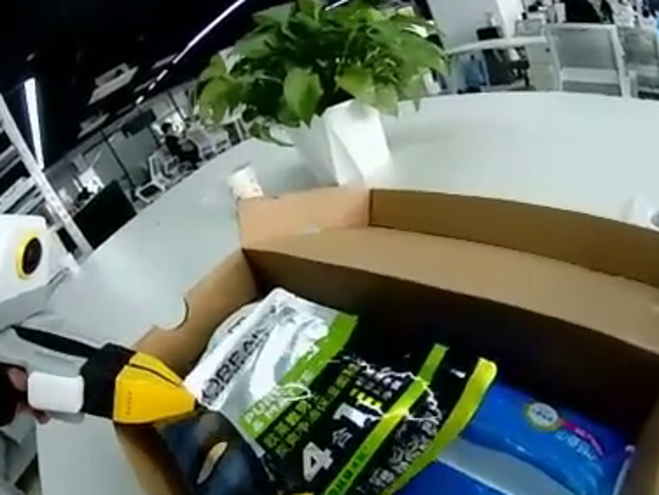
please estimate depth for the paper cup @ <242, 184>
Answer: The paper cup @ <242, 184> lies at roughly 62 cm from the camera.
Can you tell how far the potted plant @ <326, 67> is from the camera?
Answer: The camera's distance to the potted plant @ <326, 67> comes out to 47 cm.
Compared with the surface at <565, 60>, is the surface at <62, 186> farther from the camera? (Y/N)
Answer: Y
